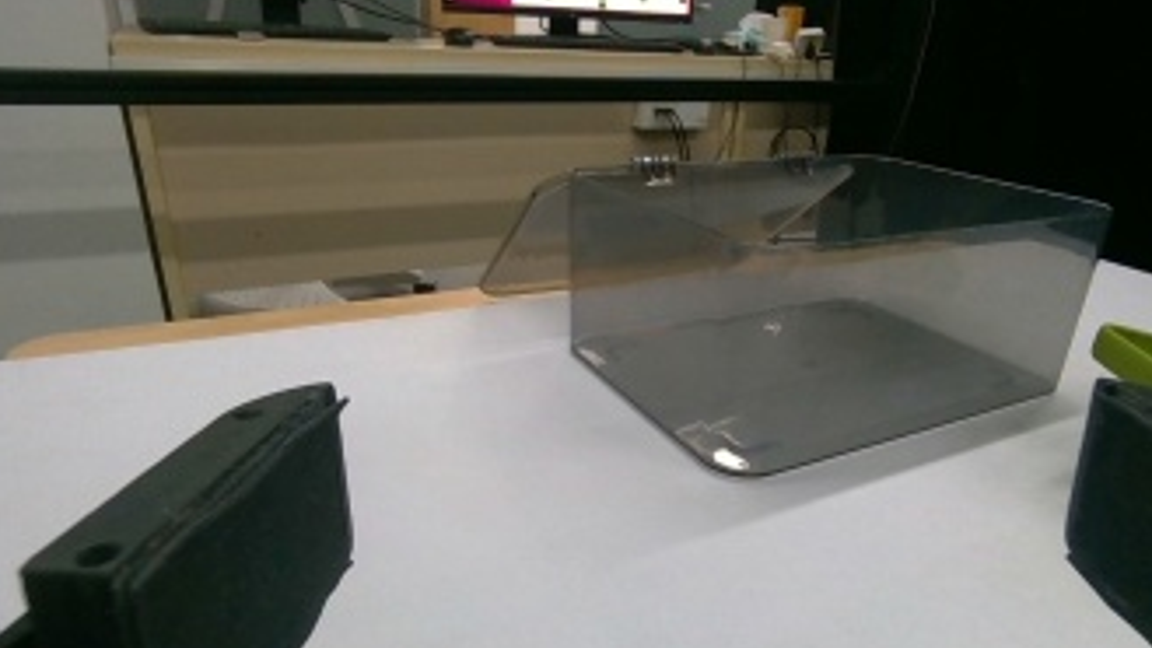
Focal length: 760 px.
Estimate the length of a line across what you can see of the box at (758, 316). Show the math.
Physical span ≈ 25.6 cm
Edges: (573, 323), (1081, 306)
Apparent span = sqrt((1081 - 573)^2 + (323 - 306)^2) = 508 px
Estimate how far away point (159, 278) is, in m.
1.307
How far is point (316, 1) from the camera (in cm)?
193.3
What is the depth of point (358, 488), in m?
0.296
